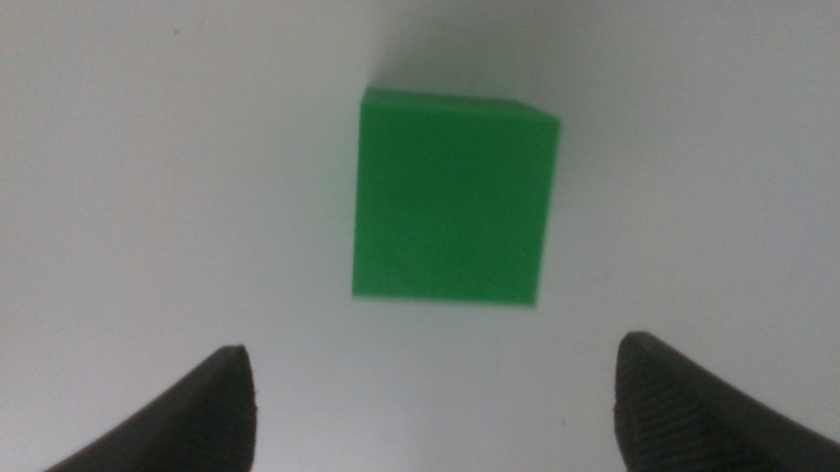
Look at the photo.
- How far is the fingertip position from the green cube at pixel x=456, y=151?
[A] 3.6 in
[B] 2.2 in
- [B]
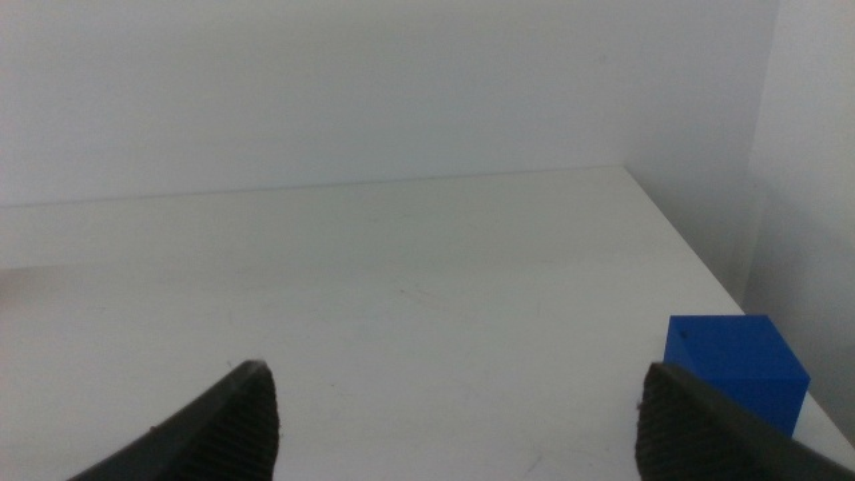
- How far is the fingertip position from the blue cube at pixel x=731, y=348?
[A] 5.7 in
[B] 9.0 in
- [B]
